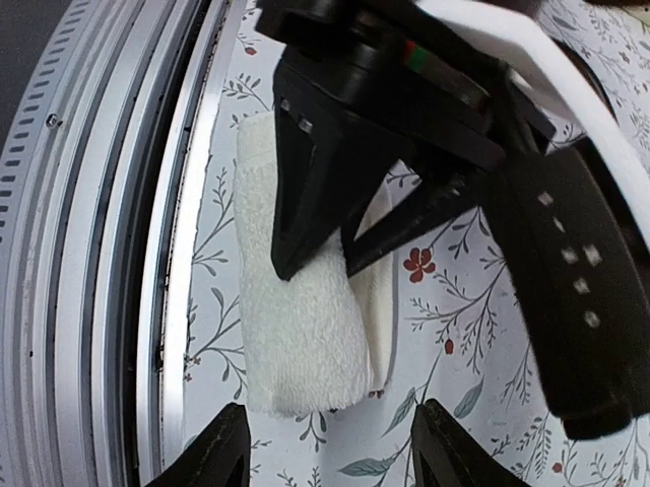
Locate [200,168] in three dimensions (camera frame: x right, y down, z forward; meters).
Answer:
(-0.075, -0.043, 0.194)

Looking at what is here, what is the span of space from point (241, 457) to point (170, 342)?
0.111 metres

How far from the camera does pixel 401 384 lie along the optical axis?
16.8 centimetres

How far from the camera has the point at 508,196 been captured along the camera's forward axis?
0.173 ft

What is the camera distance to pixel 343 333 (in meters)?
0.123

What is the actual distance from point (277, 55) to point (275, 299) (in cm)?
15.8

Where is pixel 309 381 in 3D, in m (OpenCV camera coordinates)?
(-0.006, 0.051, 0.118)

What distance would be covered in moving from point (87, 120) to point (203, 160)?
91 mm

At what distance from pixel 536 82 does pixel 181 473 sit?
11.8 centimetres

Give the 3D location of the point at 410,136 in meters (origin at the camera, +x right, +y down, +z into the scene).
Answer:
(0.021, -0.026, 0.084)

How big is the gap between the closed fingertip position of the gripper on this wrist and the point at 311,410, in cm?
2.7

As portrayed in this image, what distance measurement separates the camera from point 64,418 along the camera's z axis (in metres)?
0.148

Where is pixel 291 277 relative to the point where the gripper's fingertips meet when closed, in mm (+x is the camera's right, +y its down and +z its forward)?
(-15, -38, 36)

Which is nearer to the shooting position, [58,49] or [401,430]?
[401,430]

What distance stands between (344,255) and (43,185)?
0.199 metres

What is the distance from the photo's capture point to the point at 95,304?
0.163 m

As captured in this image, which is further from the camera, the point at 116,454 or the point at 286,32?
the point at 116,454

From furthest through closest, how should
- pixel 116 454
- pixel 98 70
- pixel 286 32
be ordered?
pixel 98 70, pixel 116 454, pixel 286 32

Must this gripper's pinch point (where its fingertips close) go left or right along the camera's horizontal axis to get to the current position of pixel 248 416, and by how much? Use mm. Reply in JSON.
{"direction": "left", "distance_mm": 42}

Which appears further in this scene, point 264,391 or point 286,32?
point 264,391

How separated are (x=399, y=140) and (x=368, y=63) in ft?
0.072

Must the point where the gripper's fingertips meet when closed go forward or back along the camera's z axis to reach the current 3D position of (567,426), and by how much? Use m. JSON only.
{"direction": "back", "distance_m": 0.056}

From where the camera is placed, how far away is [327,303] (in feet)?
0.407

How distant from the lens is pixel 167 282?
0.191 m

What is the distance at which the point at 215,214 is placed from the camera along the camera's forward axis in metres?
0.178

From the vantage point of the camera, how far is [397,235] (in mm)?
121

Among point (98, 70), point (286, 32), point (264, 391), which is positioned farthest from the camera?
point (98, 70)
